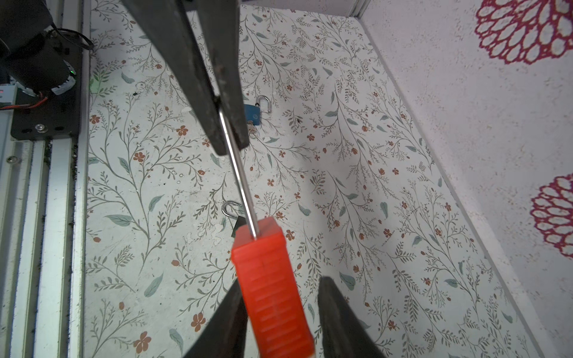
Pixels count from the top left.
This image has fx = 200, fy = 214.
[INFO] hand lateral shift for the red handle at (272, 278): 0.003 m to the left.
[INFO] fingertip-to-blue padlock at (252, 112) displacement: 0.058 m to the left, 0.011 m up and 0.342 m forward.
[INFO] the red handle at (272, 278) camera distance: 0.072 m.
